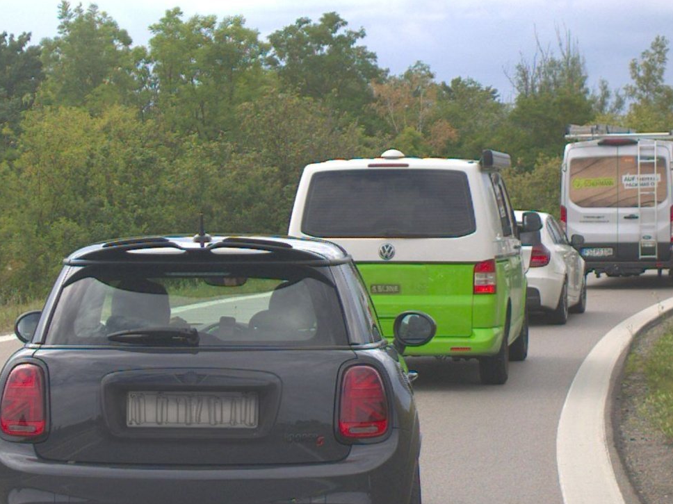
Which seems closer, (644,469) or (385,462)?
(385,462)

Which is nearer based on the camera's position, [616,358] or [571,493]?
[571,493]

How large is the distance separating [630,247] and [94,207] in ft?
56.3

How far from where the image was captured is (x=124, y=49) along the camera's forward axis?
229 feet

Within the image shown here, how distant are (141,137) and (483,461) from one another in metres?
46.3

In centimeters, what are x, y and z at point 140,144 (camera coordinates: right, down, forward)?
(-443, -243, 5396)

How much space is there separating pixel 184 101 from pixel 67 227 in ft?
48.6

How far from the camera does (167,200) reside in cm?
5278

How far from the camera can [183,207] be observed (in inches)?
2082

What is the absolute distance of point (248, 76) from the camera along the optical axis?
6985cm

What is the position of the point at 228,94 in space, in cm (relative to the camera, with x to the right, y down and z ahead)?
(-305, -444, 6726)

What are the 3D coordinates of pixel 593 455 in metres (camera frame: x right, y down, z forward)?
(1.60, 1.26, 14.95)

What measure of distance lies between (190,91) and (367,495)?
6093 centimetres

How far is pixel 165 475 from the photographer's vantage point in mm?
8607

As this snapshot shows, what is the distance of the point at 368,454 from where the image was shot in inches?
344

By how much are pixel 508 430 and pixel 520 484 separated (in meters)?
3.24

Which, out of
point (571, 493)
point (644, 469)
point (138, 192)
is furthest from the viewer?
point (138, 192)

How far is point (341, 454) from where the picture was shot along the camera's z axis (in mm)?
8410

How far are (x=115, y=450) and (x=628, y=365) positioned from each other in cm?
1486

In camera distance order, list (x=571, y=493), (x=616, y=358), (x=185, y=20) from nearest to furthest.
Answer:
(x=571, y=493), (x=616, y=358), (x=185, y=20)

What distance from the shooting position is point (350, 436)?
8.40 metres

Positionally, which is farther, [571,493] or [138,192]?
[138,192]

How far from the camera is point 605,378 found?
69.2 feet
